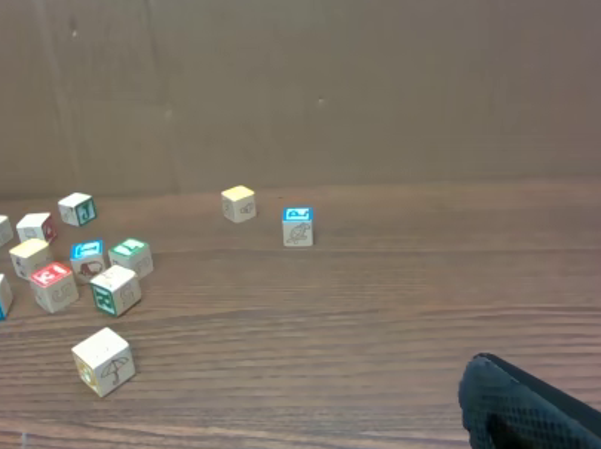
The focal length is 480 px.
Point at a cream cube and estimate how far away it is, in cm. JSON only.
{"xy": [30, 254], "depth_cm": 47.9}
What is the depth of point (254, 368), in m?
0.348
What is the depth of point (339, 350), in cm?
35.6
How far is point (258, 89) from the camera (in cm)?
59.2
